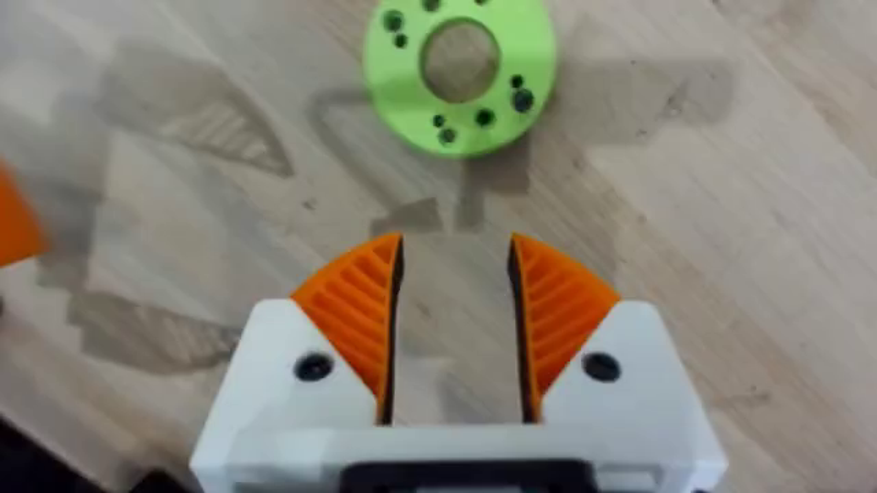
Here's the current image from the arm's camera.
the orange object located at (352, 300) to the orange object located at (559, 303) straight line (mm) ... 55
